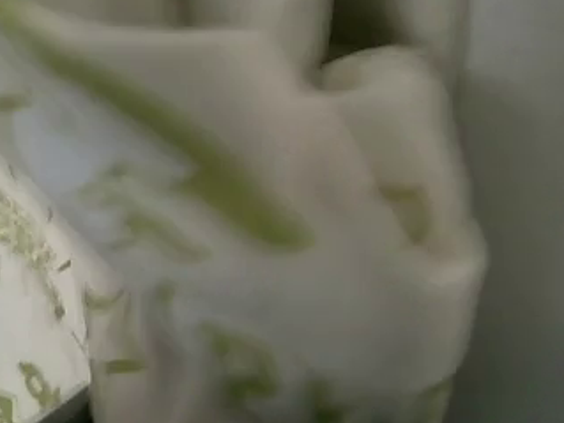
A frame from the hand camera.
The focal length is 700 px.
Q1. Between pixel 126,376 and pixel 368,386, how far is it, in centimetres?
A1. 3.4

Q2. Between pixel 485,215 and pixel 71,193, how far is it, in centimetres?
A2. 5.8

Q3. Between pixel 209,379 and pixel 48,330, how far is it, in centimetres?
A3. 10.9

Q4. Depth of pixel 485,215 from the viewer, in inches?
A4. 4.1

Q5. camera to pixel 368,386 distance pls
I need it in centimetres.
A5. 7.9

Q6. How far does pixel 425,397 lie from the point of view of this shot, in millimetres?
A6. 82

